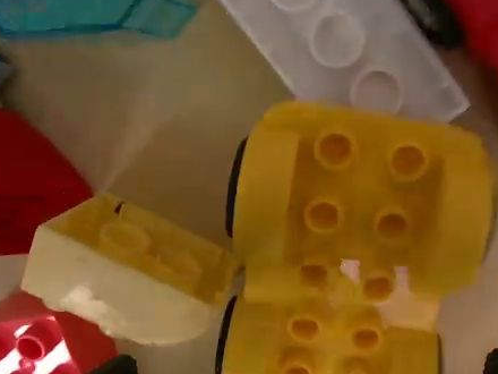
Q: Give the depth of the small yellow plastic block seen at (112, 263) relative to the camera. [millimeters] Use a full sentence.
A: The camera sees the small yellow plastic block seen at (112, 263) at a depth of 106 millimeters.
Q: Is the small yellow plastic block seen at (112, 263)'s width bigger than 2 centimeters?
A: yes
